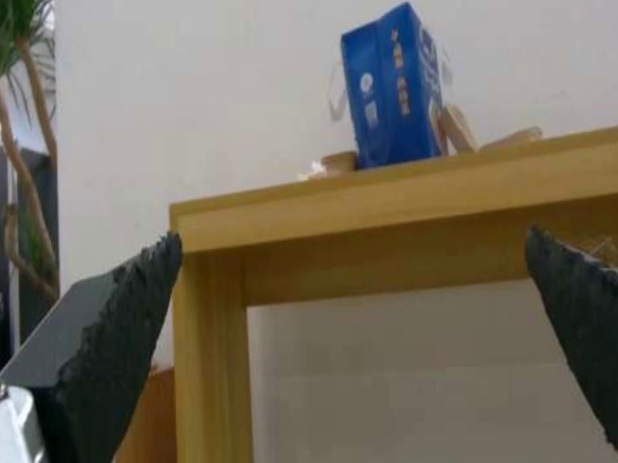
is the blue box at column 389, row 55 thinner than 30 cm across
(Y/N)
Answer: Y
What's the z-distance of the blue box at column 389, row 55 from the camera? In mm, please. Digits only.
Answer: 988
